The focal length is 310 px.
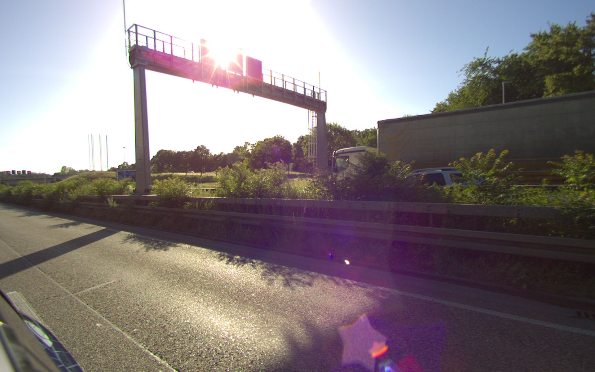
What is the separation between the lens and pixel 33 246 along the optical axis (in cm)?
832

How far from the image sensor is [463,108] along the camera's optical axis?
1200 cm

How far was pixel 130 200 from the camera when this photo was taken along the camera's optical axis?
13819 mm

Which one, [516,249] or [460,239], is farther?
[460,239]

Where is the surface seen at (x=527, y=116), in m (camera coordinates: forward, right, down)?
(10.74, 8.16, -2.32)

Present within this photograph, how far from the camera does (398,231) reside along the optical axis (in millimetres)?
5916

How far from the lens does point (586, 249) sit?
4.17m

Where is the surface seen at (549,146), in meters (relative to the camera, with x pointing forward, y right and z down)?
(10.35, 8.61, -1.24)

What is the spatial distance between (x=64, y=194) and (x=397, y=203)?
2416 cm

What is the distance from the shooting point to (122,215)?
46.5 feet

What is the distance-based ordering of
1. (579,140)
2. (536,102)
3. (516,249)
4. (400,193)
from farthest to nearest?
(536,102)
(579,140)
(400,193)
(516,249)

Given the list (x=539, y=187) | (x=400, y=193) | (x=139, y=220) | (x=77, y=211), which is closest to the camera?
(x=539, y=187)

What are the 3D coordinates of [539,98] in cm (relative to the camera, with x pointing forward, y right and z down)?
(1051, 840, -286)

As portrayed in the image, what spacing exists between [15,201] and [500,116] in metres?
44.2

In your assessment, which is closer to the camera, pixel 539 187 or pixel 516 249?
pixel 516 249

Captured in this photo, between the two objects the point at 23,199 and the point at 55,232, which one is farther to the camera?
the point at 23,199

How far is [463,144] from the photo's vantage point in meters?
12.0

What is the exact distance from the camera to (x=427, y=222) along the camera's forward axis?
5945 mm

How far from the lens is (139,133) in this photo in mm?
15498

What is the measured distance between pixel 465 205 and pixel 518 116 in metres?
8.01

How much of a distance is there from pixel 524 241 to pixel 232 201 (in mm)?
7042

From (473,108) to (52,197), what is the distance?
27796 millimetres

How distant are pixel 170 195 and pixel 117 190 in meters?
8.17
